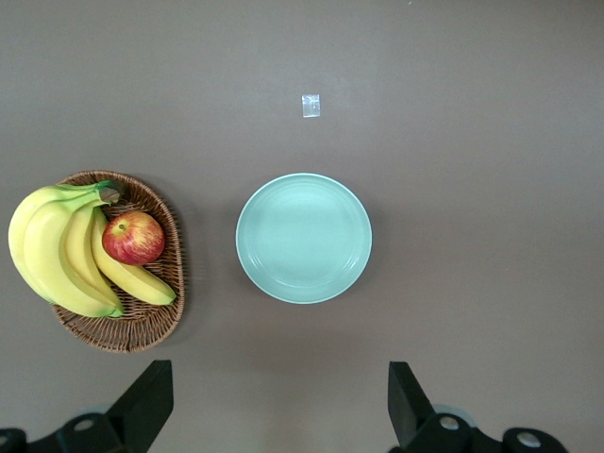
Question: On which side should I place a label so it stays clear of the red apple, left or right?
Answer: right

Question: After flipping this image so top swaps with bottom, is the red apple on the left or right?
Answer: left

